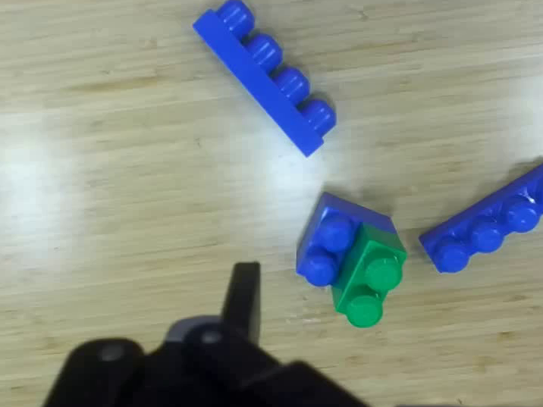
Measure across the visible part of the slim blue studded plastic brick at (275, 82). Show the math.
Physical size ≈ 12.0 cm
Opposite edges: (215, 11), (322, 139)
Size in the image = √((322 − 215)² + (139 − 11)²) = 167 px
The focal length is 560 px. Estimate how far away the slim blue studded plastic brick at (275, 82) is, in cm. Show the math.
Depth = focal length × physical size ÷ size in the image = 560 × 12.0 ÷ 167 = 40.2 cm
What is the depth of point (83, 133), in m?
0.45
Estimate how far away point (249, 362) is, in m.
0.11
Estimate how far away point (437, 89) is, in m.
0.45
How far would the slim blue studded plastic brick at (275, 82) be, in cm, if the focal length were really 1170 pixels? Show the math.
Depth = focal length × physical size ÷ size in the image = 1170 × 12.0 ÷ 167 = 84.1 cm
